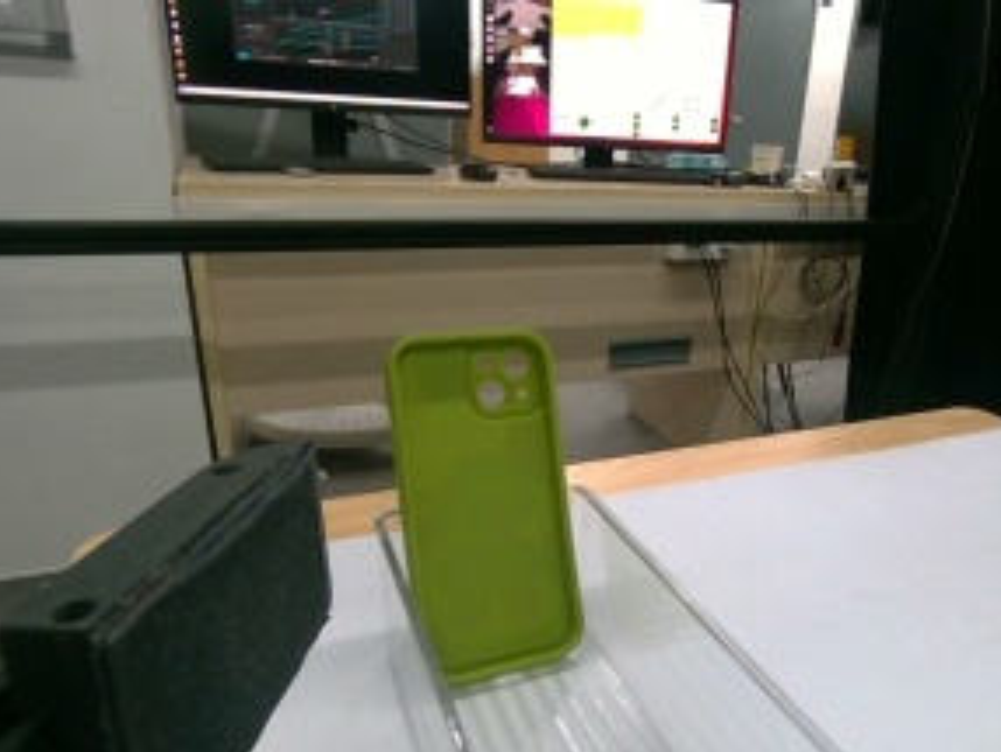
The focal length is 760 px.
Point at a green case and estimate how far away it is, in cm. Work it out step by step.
Location: (470, 382)
Edges: (463, 334), (504, 671)
Span in pixels = sqrt((504 - 463)**2 + (671 - 334)**2) = 339 px
True span ~ 15.3 cm
Distance from the camera = focal length * true span / span in pixels = 760 * 15.3 / 339 = 34.3 cm
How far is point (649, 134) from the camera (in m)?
1.898
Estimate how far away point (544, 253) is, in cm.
156.2
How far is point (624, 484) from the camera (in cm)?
58.7
